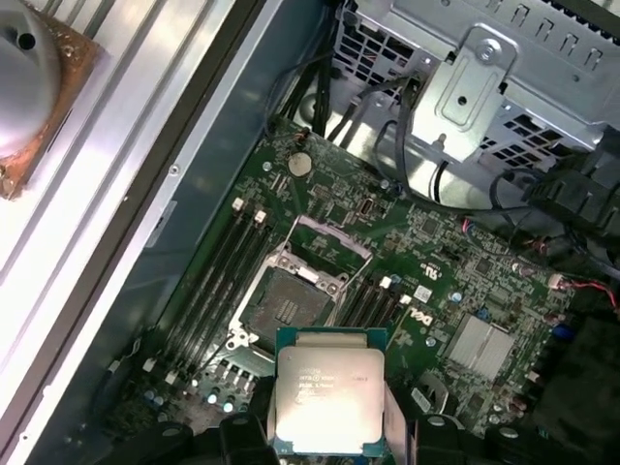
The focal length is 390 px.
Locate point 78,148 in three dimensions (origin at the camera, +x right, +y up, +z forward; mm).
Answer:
(-207, 80, 343)

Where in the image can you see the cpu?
(326,392)

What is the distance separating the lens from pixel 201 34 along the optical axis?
0.347 m

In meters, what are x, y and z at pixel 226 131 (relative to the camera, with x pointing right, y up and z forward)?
(-0.047, 0.061, 0.220)

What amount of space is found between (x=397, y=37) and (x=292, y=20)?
7.1cm

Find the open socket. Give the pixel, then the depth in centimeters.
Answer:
[288, 306], 32.4 centimeters

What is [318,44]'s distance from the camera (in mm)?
325

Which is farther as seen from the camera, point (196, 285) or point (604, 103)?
point (196, 285)

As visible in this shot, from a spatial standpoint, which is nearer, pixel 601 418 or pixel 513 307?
pixel 601 418

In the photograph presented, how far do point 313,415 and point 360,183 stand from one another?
0.217 m

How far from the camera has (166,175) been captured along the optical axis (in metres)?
0.174

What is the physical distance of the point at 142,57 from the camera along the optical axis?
0.344 m

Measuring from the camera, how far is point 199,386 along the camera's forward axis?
1.058ft

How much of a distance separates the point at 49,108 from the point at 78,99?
0.026m

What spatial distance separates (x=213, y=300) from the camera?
0.321 m

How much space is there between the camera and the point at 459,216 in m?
0.332

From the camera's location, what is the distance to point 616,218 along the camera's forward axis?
0.262 metres

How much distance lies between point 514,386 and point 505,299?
0.076m

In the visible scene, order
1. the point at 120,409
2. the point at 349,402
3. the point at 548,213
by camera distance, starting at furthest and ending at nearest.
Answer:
the point at 120,409
the point at 548,213
the point at 349,402
